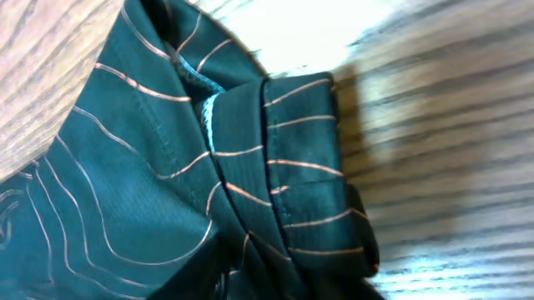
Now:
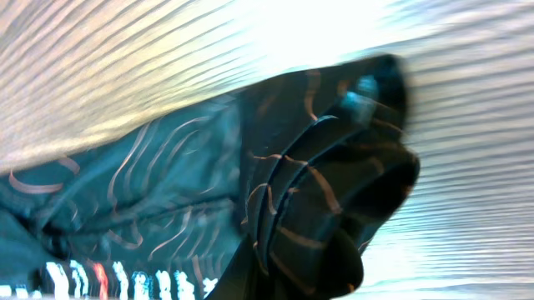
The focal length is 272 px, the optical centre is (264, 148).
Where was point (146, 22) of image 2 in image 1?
out of view
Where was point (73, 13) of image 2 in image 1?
out of view
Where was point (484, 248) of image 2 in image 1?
out of view
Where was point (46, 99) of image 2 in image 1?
out of view
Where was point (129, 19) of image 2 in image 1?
out of view
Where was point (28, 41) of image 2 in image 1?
out of view
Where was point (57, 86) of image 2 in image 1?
out of view
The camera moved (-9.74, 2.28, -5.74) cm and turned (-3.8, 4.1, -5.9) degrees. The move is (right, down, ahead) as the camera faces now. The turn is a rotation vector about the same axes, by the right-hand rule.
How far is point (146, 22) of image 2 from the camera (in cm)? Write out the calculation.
Match in image 1: out of view, so can't triangulate
Depth by eye ≈ 18.9 cm
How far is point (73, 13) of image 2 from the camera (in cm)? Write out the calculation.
Match in image 1: out of view, so can't triangulate
Depth by eye ≈ 20.6 cm
